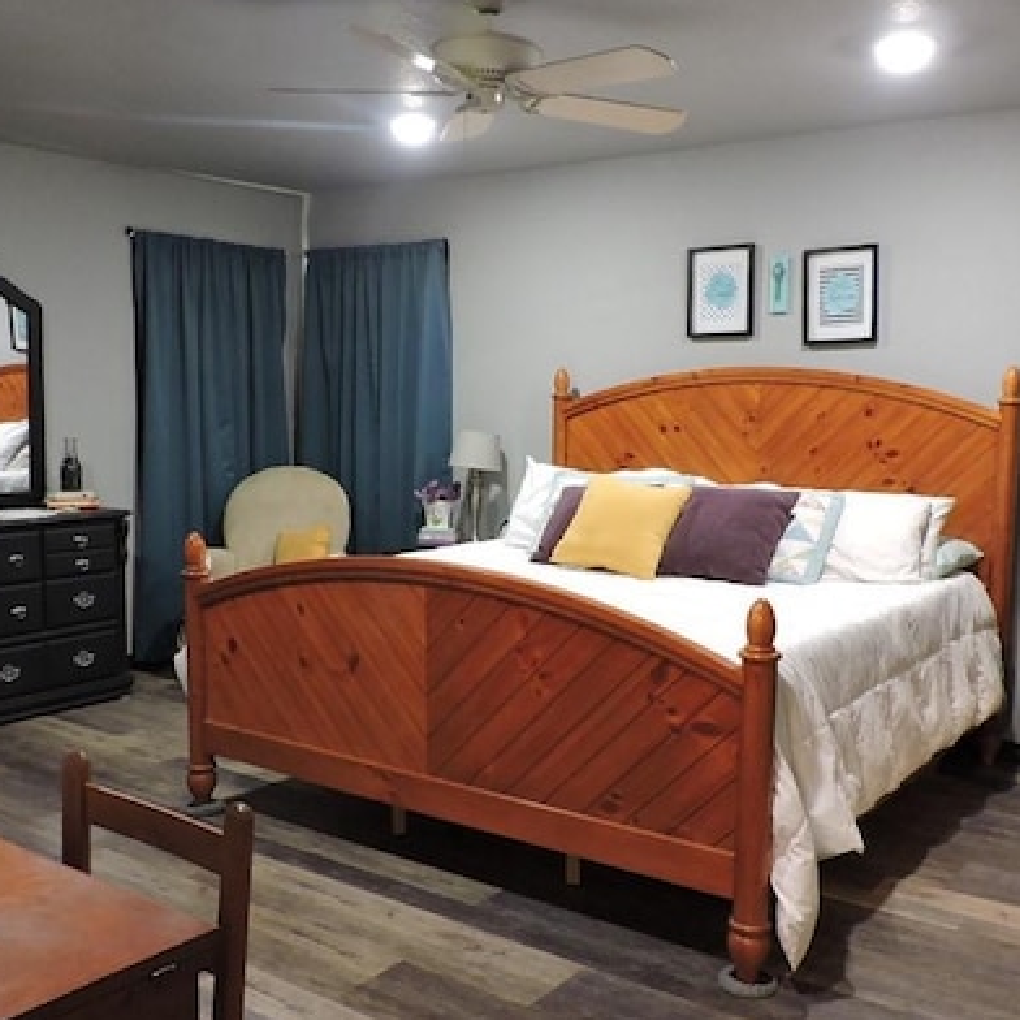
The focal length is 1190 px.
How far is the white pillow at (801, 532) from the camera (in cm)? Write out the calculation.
Edges: (823, 490), (791, 584)
Physical size ≈ 34.3 cm
Apparent size = √((823 - 791)² + (584 - 490)²) = 99 px
Depth = focal length · physical size / apparent size = 1190 · 34.3 / 99 = 412.3 cm
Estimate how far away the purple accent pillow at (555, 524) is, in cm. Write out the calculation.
Edges: (575, 484), (541, 563)
Physical size ≈ 31.5 cm
Apparent size = √((575 - 541)² + (563 - 484)²) = 86 px
Depth = focal length · physical size / apparent size = 1190 · 31.5 / 86 = 435.9 cm
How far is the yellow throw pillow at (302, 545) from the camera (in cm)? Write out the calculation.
Edges: (274, 549), (331, 540)
Physical size ≈ 28.1 cm
Apparent size = √((331 - 274)² + (549 - 540)²) = 58 px
Depth = focal length · physical size / apparent size = 1190 · 28.1 / 58 = 576.5 cm
